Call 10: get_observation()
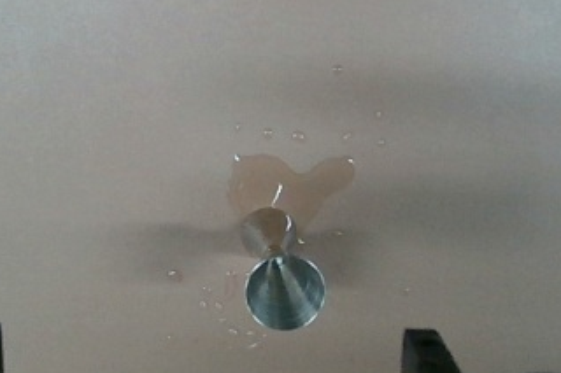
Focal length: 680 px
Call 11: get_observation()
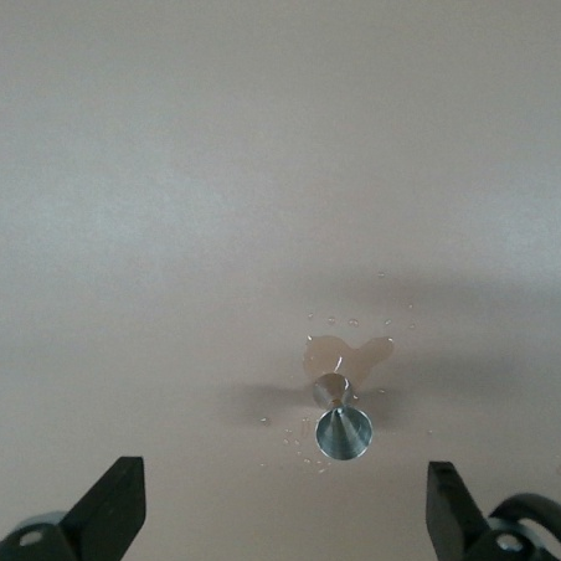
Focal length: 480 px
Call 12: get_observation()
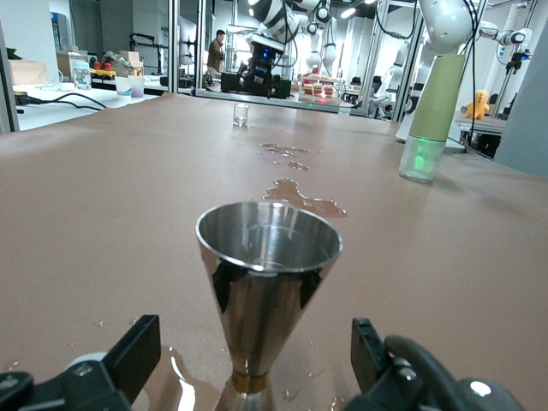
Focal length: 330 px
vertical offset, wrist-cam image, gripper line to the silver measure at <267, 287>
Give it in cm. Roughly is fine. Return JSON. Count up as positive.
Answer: {"up_cm": 5}
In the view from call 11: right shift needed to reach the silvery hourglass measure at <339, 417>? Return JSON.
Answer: {"value": true}
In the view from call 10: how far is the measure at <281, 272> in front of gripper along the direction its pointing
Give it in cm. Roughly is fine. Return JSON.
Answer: {"value_cm": 24}
